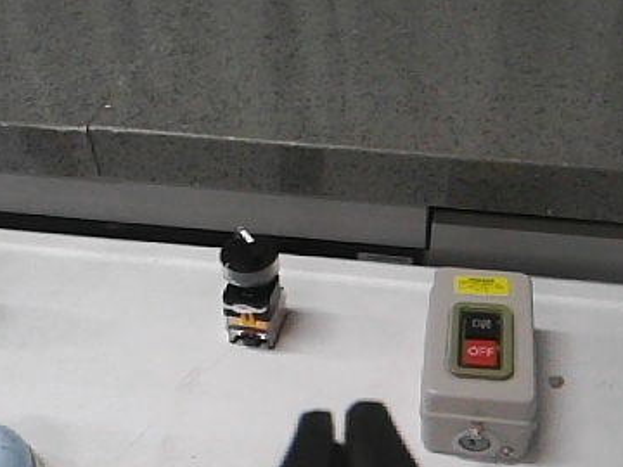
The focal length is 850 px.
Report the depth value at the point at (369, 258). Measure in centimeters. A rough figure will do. That's 59 centimeters.
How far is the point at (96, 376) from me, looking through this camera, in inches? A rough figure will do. I'd say 20 inches.
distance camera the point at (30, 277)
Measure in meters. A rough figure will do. Depth: 0.59 meters.
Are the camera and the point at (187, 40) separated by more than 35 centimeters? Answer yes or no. yes
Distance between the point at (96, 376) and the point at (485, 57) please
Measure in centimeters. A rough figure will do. Estimated: 34 centimeters.
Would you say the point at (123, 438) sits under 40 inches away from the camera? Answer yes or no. yes
